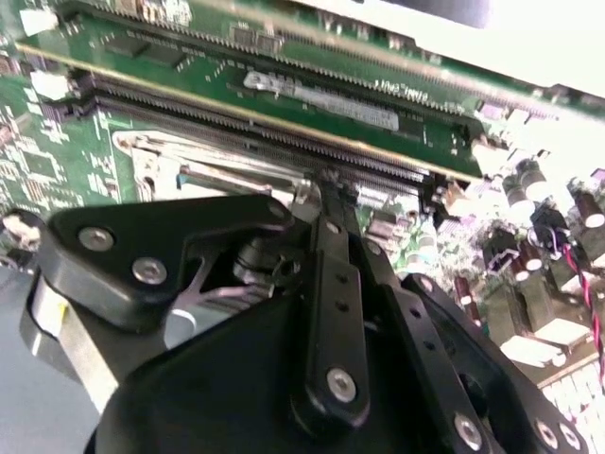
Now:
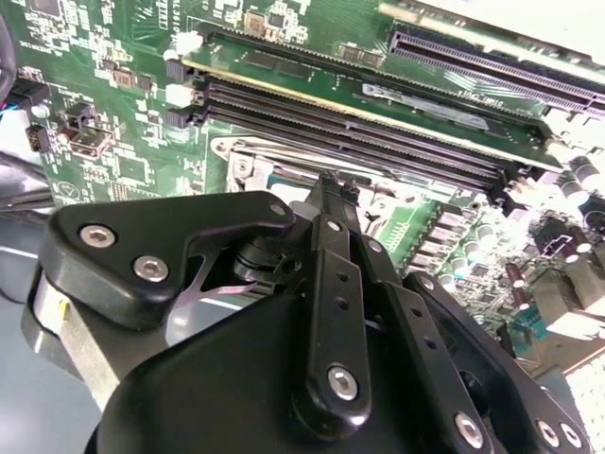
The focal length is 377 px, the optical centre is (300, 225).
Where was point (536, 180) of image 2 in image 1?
[464, 190]
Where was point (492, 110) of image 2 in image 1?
[412, 104]
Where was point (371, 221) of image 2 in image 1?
hidden
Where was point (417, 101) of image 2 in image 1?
[314, 95]
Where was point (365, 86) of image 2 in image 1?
[252, 76]
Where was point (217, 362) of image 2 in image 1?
on the gripper
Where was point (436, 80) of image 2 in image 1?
[347, 69]
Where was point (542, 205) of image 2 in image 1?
[487, 215]
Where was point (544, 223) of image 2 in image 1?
[491, 235]
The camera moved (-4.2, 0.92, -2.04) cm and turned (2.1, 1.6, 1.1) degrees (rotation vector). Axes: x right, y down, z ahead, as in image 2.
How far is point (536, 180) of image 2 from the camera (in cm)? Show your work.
Match in image 1: (464, 190)
Lens distortion: small
Without the rotation = (464, 190) rotated by (-2.1, -1.6, -1.1) degrees = (451, 201)
Parallax in x = 451 - 536 = -85 px
Pixels from centre = 451 - 300 = 151 px
Depth = (focal length × move right - pixels from centre × move ahead) / parallax = (377 × (-4.2) - 151 × (-2.04)) / (-85) = (-1583.4 - (-308.04)) / (-85) = -1275.36 / (-85) = 15.0 cm
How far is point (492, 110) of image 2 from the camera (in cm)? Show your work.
Match in image 1: (412, 104)
Lens distortion: small
Without the rotation = (412, 104) rotated by (-2.1, -1.6, -1.1) degrees = (397, 118)
Parallax in x = 397 - 492 = -95 px
Pixels from centre = 397 - 300 = 97 px
Depth = (focal length × move right - pixels from centre × move ahead) / parallax = (377 × (-4.2) - 97 × (-2.04)) / (-95) = (-1583.4 - (-197.88)) / (-95) = -1385.52 / (-95) = 14.6 cm
